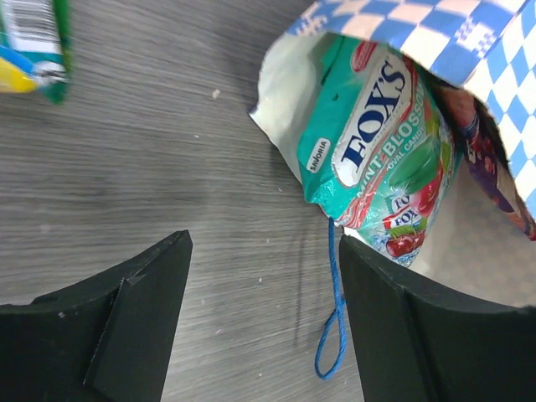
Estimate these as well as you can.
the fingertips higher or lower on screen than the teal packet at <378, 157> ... lower
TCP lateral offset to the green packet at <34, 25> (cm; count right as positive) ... -8
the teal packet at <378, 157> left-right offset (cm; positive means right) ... +8
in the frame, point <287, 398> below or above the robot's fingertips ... below
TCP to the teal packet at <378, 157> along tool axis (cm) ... 8
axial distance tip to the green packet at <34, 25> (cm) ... 4
